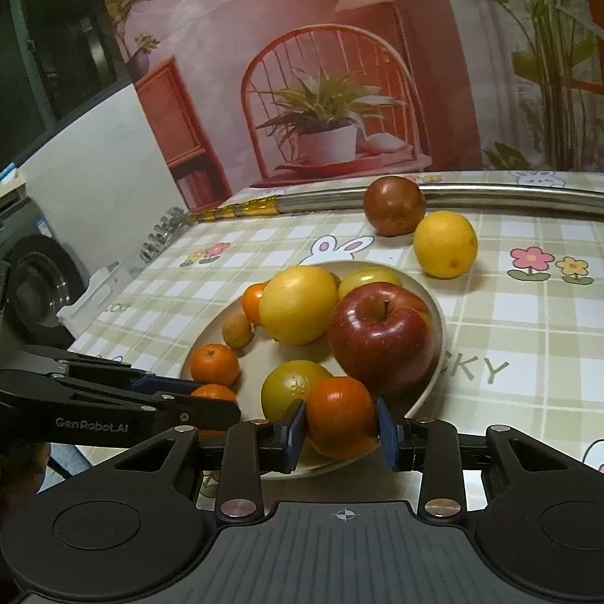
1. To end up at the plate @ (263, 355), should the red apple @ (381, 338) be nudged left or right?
left
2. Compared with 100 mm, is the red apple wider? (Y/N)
N
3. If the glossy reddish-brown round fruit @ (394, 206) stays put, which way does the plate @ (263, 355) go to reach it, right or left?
right
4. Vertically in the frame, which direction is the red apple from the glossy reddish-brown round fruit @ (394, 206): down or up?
down
